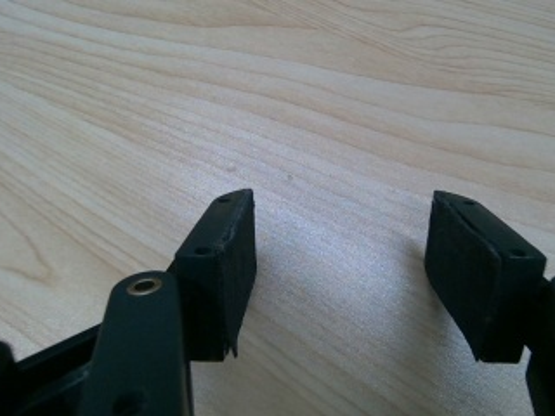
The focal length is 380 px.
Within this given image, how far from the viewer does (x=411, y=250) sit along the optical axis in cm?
10.8

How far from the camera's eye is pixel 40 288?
0.364 feet

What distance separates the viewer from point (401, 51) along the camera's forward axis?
0.15 metres

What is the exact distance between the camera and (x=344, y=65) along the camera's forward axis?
5.83 inches

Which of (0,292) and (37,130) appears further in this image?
(37,130)

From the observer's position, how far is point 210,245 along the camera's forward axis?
0.233 feet

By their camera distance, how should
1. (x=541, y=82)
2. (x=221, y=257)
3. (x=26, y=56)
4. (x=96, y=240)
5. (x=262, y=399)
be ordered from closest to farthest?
(x=221, y=257) → (x=262, y=399) → (x=96, y=240) → (x=541, y=82) → (x=26, y=56)

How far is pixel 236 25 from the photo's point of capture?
0.16 meters

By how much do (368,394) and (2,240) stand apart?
0.11m

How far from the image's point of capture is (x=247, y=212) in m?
0.09

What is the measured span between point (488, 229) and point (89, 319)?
101 mm

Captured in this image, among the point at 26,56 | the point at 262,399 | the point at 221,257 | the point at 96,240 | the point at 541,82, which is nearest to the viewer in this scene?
the point at 221,257

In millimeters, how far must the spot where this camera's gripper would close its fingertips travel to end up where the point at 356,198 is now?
13

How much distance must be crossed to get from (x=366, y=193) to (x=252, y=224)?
0.146ft

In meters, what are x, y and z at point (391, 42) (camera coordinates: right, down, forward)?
(0.048, -0.069, 0.153)

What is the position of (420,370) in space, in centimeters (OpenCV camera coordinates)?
(3.6, 4.1, 9.2)

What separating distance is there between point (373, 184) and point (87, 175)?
94 mm

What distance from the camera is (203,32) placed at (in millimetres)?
163

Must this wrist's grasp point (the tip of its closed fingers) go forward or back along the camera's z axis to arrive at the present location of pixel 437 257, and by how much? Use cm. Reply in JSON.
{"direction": "back", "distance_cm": 2.4}

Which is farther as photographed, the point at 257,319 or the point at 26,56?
the point at 26,56

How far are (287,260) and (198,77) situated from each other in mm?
84

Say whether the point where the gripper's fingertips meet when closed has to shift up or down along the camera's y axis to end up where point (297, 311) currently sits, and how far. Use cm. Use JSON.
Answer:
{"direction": "down", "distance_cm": 2.1}

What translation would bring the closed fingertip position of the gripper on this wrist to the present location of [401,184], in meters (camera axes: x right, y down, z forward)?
(0.021, -0.014, 0.008)

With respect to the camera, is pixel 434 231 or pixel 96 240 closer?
pixel 434 231

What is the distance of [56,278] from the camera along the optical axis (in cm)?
11.2

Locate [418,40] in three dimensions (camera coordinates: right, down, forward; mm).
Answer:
(60, -70, 153)

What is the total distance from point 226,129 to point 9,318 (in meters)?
0.08
